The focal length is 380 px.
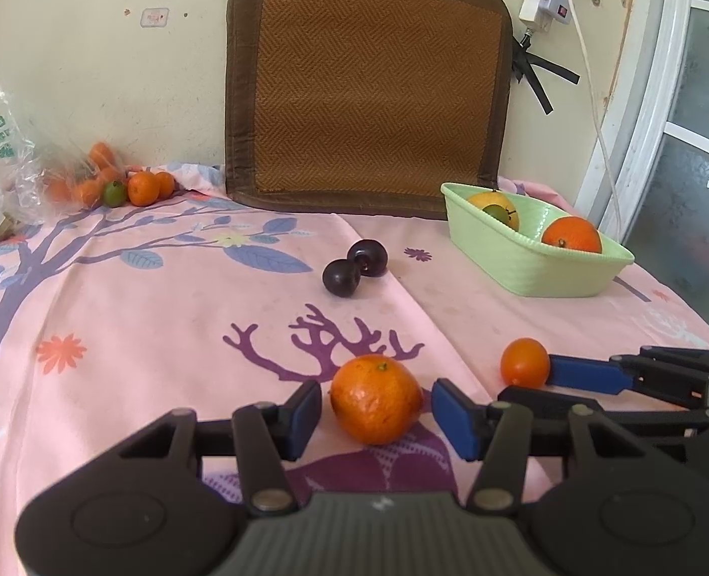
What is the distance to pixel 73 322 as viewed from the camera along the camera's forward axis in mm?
174

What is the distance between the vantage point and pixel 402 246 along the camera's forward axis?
1.109ft

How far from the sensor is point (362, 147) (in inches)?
17.91

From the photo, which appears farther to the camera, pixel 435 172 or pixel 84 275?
pixel 435 172

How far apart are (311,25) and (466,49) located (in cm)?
20.7

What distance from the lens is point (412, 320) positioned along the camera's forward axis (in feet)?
0.764

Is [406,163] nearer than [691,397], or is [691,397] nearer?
[691,397]

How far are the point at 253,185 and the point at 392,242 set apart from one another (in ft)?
0.636

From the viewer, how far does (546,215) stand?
41.4 centimetres

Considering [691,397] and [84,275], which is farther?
[84,275]

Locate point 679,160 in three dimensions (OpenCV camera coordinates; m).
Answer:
(0.535, -0.222, 0.422)

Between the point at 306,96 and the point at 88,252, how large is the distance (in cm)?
29.8

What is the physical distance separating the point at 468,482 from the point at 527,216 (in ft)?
1.212

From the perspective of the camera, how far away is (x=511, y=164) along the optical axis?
551 millimetres

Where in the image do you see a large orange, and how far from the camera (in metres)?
(376, 398), 0.135 metres

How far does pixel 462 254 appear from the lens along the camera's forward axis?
0.346 m

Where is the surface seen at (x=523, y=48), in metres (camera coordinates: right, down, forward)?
(0.244, -0.364, 0.437)

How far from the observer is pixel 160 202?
1.192 feet
